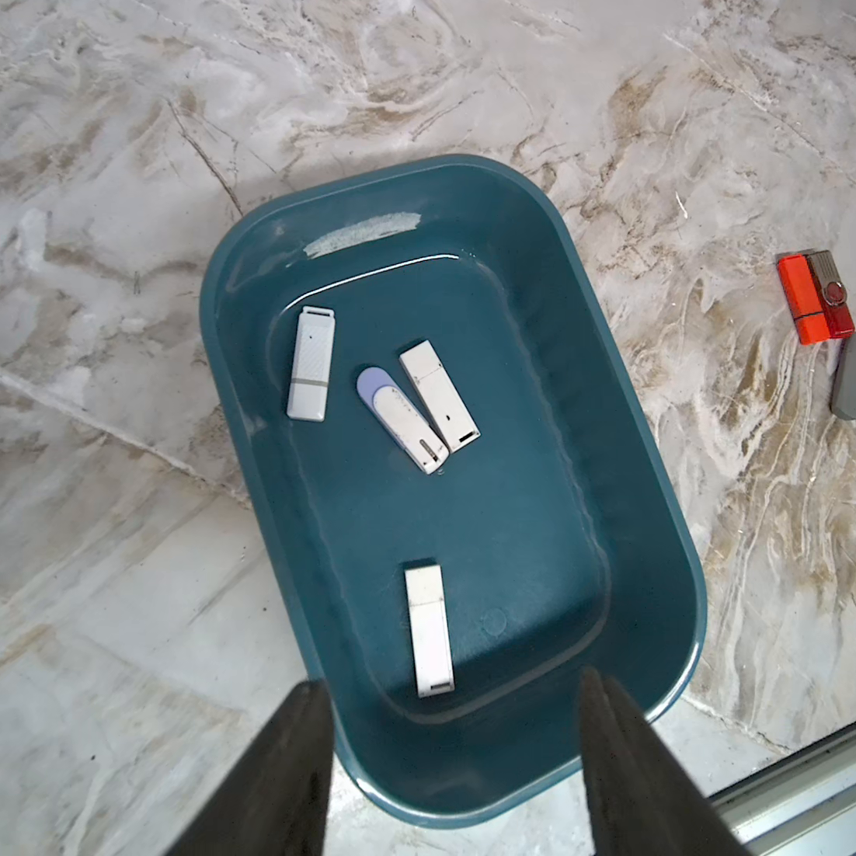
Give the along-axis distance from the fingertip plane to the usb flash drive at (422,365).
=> 192 millimeters
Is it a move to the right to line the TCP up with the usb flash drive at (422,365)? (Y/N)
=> N
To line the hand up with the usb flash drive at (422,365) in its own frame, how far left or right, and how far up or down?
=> left: 19 millimeters, down: 20 millimeters
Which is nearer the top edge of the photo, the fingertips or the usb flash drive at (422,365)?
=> the usb flash drive at (422,365)
